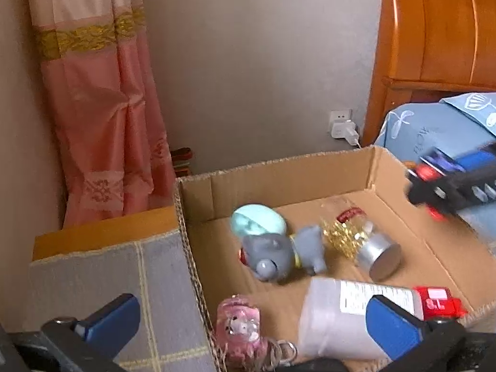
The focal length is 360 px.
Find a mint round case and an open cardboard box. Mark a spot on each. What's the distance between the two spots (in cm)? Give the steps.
Mint round case: at (257, 219), depth ≈ 35.3 cm
Open cardboard box: at (305, 174), depth ≈ 39.6 cm
Offset in the image plane ≈ 7.4 cm
Depth offset = 39.6 - 35.3 = 4.3 cm
Straight-line distance = √(offset in the image plane² + depth offset²) = √(7.4² + 4.3²) = 8.6 cm
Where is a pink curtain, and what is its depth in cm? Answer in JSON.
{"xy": [98, 83], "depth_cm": 58.6}
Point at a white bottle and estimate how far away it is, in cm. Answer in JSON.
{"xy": [334, 317], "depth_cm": 22.1}
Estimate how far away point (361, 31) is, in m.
0.99
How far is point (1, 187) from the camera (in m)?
0.40
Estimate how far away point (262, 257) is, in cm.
28.7
